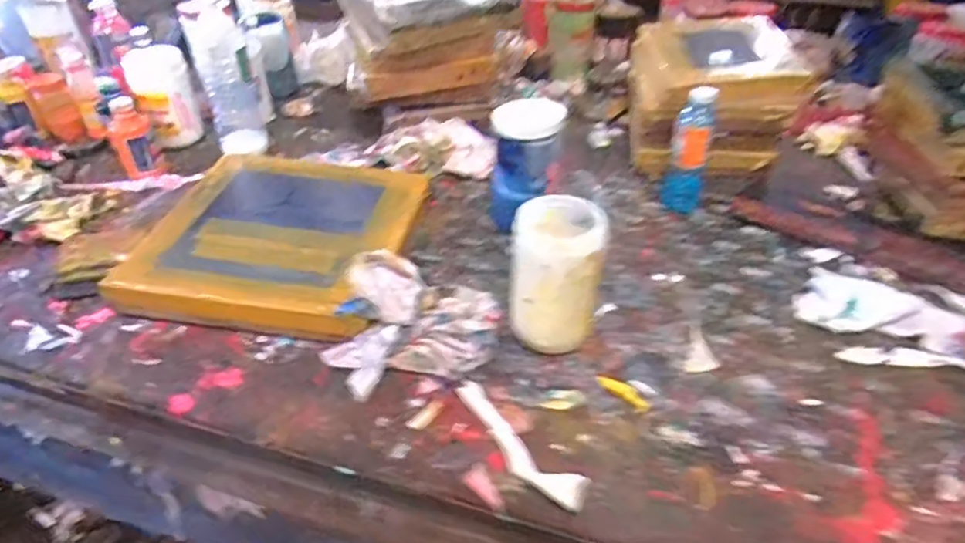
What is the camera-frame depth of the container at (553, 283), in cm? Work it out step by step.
Edge pixels: (564, 194), (551, 354)
True span parallel to the image plane ~ 18.0 cm
Span in the image = sqrt((564 - 551)**2 + (354 - 194)**2) = 161 px
Focal length ~ 600 px
Distance from the camera = focal length * true span / span in the image = 600 * 18.0 / 161 = 67.1 cm
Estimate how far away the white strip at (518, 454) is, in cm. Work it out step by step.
Edge pixels: (454, 391), (584, 501)
True span parallel to the image plane ~ 17.0 cm
Span in the image = sqrt((584 - 454)**2 + (501 - 391)**2) = 170 px
Distance from the camera = focal length * true span / span in the image = 600 * 17.0 / 170 = 60.0 cm
